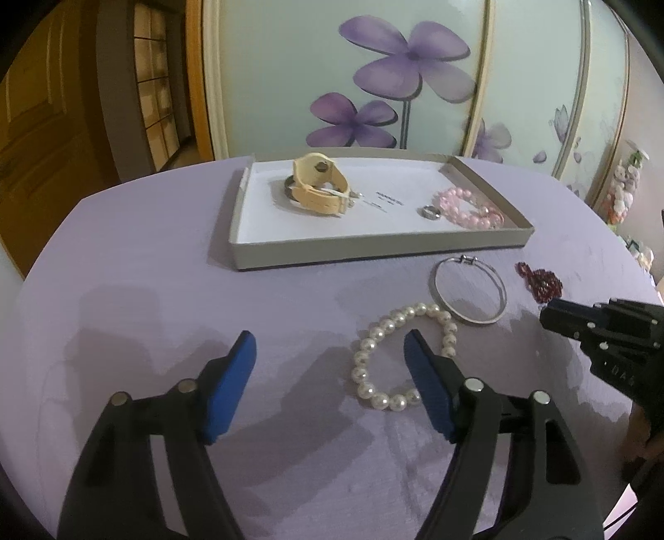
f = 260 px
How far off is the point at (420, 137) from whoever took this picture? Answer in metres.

The depth is 0.713m.

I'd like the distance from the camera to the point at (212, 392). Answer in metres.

About 0.068m.

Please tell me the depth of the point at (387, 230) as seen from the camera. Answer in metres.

Approximately 0.227m.

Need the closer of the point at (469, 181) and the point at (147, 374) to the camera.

The point at (147, 374) is nearer.

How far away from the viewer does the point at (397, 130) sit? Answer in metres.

Close to 0.684m.

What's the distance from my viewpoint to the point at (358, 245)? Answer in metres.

I'd estimate 0.184m.

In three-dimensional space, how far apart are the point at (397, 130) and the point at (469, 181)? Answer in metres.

I'd say 0.489m.

